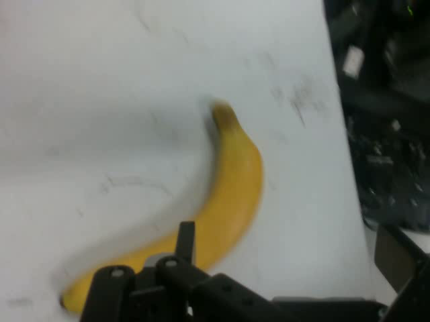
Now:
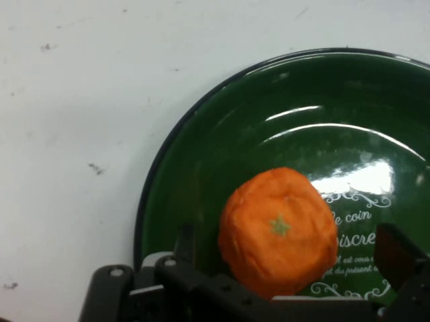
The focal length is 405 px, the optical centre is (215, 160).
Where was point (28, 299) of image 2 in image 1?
out of view
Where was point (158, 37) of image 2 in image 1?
out of view
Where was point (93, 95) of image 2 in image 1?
out of view
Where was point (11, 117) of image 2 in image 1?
out of view
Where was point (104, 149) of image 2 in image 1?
out of view
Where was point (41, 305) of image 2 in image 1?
out of view
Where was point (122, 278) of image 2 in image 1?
on the gripper
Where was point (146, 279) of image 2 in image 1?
on the gripper
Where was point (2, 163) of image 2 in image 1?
out of view
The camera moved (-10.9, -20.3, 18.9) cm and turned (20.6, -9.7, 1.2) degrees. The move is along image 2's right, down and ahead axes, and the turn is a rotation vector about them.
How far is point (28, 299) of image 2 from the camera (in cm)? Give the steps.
Match in image 1: out of view, so can't triangulate
Depth ≈ 22.7 cm
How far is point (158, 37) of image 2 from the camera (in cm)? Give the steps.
Match in image 1: out of view, so can't triangulate
Depth ≈ 29.1 cm
